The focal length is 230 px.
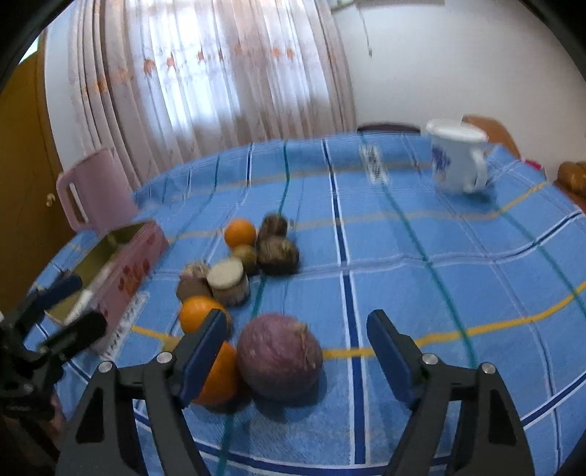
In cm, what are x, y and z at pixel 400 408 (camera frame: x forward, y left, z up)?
(9.2, -5.8, -8.6)

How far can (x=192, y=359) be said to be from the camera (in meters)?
0.07

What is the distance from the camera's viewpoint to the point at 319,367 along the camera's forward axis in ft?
0.34

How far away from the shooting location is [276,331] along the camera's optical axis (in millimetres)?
103

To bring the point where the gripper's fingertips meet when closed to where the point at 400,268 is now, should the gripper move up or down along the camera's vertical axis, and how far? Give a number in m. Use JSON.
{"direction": "up", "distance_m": 0.023}

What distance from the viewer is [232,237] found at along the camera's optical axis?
0.767ft

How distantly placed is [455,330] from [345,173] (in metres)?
0.30

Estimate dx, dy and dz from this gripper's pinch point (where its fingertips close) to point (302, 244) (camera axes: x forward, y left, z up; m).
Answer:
(0.101, -0.006, 0.044)

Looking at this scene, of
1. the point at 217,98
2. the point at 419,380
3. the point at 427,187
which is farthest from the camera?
the point at 217,98

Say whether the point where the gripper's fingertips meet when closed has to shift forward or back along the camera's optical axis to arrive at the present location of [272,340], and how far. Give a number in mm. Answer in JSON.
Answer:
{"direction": "back", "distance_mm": 29}

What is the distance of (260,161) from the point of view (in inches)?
16.21

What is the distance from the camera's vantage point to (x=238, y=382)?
11.5cm

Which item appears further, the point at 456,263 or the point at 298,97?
the point at 298,97

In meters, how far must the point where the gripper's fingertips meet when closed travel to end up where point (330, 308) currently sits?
0.04

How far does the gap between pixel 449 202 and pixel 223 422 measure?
333 mm

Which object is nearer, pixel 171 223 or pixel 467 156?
pixel 467 156

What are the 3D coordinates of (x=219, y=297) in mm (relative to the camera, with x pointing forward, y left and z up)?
(175, 63, -37)

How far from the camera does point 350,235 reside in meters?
0.23

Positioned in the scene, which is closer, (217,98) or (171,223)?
(171,223)

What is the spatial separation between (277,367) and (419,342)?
0.09 metres

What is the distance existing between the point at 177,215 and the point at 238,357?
364mm

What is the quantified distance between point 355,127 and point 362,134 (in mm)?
2151

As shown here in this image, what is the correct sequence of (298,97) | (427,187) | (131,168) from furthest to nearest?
(298,97) > (131,168) > (427,187)

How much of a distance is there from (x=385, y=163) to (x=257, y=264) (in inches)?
11.28

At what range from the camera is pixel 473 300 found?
0.13 metres

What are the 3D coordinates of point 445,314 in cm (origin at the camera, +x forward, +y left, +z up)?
(12.7, -10.4, -4.3)

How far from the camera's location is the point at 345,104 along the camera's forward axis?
6.356ft
